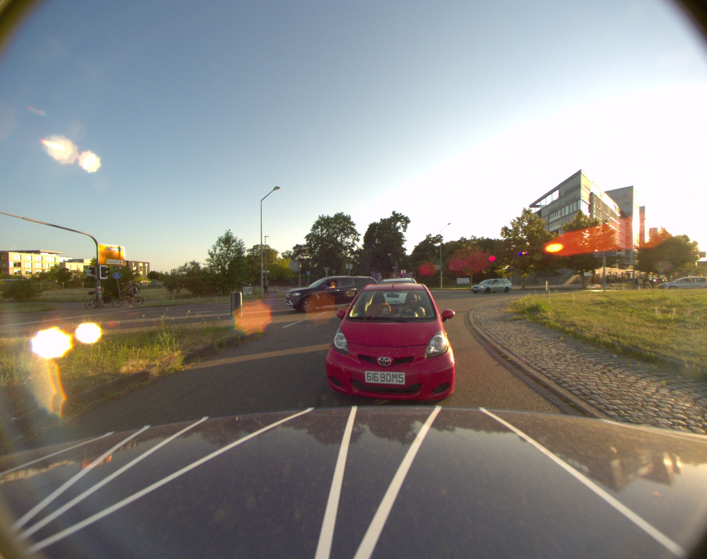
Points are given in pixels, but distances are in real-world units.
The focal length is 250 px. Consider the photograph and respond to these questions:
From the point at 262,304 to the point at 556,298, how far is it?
19.4 meters

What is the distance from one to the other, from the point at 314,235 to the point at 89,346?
207ft

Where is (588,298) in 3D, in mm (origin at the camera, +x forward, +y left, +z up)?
(14343, -13503, -926)

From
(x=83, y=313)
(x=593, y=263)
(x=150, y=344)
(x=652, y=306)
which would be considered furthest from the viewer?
(x=593, y=263)

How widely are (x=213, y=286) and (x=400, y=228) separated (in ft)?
115

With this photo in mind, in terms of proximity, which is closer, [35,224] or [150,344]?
[150,344]

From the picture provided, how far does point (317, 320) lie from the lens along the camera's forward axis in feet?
34.9

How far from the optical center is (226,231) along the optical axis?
95.0ft

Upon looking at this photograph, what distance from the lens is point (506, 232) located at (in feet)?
142

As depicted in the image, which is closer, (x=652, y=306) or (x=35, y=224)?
(x=652, y=306)

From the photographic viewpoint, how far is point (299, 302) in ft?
39.1

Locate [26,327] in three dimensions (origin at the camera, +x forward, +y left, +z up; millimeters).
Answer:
(10802, 14284, -1960)

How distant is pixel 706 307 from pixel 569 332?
7492 millimetres

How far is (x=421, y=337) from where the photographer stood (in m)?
3.17

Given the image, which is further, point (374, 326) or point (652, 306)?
point (652, 306)

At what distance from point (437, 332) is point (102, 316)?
18.8 m

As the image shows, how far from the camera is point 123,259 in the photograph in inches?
764

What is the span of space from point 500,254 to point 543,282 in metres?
28.1

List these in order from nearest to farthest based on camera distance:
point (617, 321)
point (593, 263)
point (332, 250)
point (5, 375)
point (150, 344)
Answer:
point (5, 375), point (150, 344), point (617, 321), point (593, 263), point (332, 250)

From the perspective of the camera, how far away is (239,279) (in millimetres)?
29682

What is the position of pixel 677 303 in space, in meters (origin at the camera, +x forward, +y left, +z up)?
(9.94, -12.93, -0.86)

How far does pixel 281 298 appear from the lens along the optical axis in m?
24.2

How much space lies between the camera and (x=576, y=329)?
6409 mm
